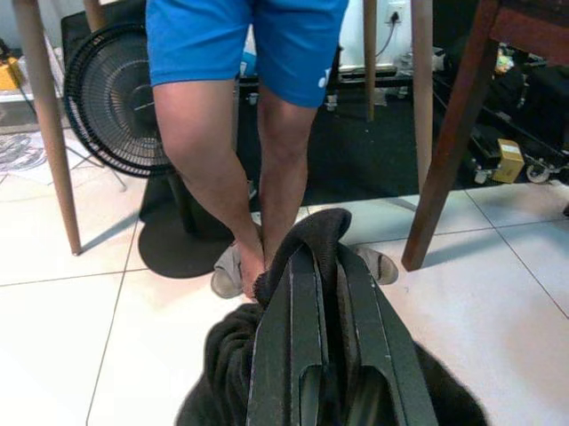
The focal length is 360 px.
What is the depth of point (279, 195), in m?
0.77
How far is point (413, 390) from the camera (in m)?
0.06
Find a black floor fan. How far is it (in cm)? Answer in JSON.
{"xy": [109, 102], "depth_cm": 74.8}
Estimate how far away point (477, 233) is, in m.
1.06
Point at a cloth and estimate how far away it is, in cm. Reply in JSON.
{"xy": [196, 35], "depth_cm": 49.6}
